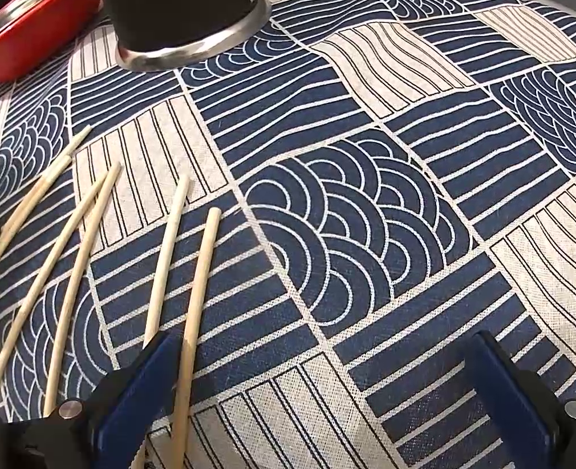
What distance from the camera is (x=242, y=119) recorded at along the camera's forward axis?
0.165 meters

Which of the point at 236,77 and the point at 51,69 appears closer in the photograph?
the point at 236,77

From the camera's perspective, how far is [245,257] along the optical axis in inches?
5.20

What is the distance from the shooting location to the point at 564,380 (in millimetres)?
94

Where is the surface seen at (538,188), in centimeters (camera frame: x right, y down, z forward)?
(11.6, -2.2, 13.3)

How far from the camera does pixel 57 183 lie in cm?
16.3

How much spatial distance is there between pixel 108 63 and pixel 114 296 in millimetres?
180

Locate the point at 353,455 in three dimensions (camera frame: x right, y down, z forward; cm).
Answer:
(2.0, 7.1, 9.7)

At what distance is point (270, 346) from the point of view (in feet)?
0.381

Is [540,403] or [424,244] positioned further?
[424,244]

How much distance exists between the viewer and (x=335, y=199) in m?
0.140

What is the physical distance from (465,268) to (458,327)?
2.4 centimetres

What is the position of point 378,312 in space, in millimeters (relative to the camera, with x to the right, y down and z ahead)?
(31, 27, 118)

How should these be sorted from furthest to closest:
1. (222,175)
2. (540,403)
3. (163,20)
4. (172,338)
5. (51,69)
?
(51,69) → (163,20) → (222,175) → (172,338) → (540,403)

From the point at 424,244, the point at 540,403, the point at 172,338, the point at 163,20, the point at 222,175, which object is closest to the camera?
the point at 540,403

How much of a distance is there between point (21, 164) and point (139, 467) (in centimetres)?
19.1

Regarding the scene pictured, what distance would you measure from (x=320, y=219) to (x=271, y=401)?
0.070 m

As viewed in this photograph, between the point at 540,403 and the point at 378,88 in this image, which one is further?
the point at 378,88

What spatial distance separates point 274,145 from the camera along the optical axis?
15.6 centimetres

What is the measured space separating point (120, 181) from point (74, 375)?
91 mm

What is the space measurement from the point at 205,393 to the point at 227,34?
0.199 metres

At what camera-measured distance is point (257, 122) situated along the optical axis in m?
0.163

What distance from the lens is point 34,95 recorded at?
21.4cm
